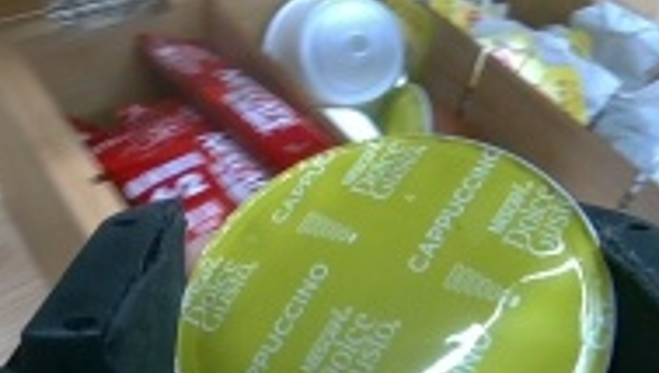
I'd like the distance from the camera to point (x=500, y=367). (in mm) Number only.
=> 74
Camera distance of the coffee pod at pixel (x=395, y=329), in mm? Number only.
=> 78
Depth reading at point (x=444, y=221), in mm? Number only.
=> 85
